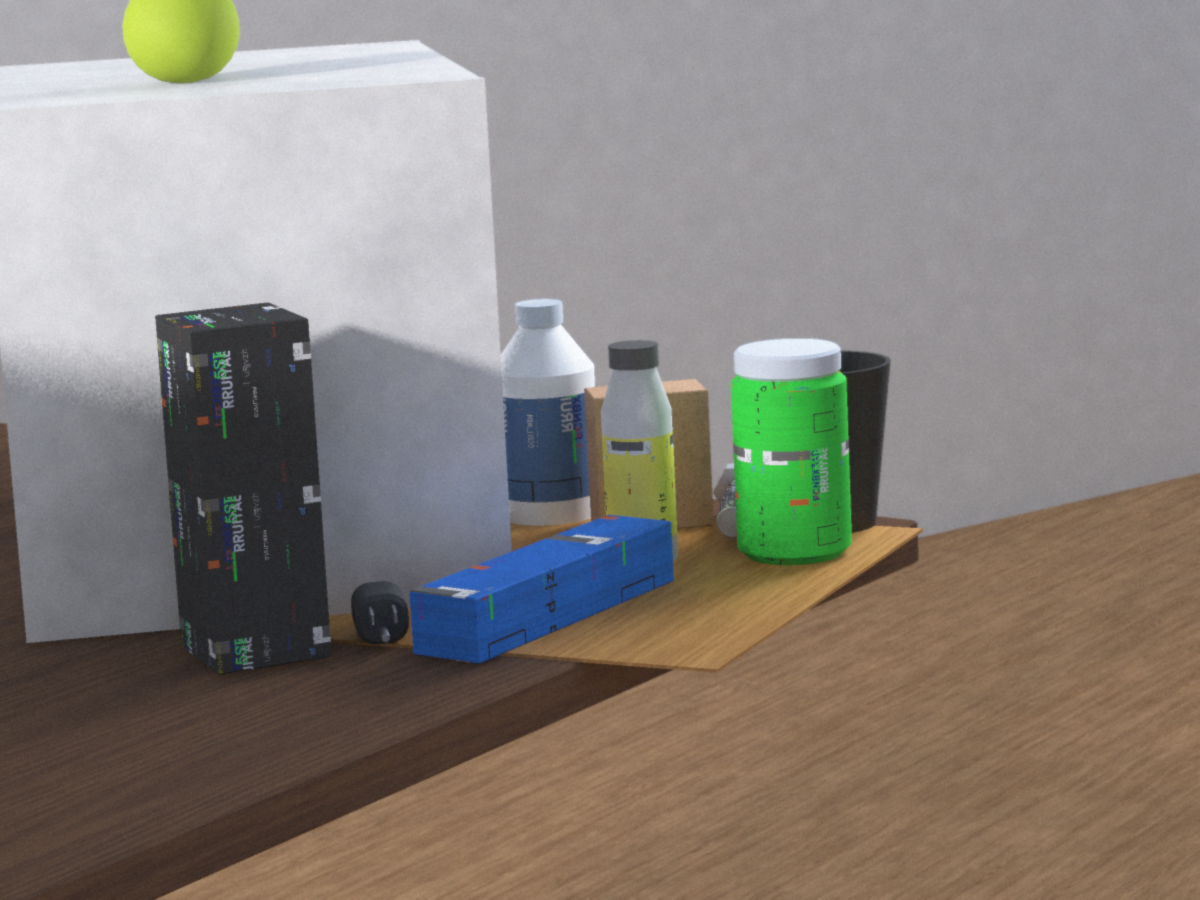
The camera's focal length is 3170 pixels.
[request] In three-dimensional space, how far apart are the jar at [791, 452] and the box at [540, 588]? In meters, please. Leave out the unit.
[reply] 0.2
[request] Quick one: depth of the box at [540, 588]? In meters, please. Leave out the unit.
[reply] 1.7
[request] depth of the bottle at [638, 437]
In meters, please. Leave out the unit.
[reply] 1.9
[request] i need the depth for the jar at [791, 452]
In meters, please. Leave out the unit.
[reply] 1.9
[request] Could you estimate how far the spot at [433, 831] is from the camera? In meters, please. Leave out the unit.
[reply] 4.2
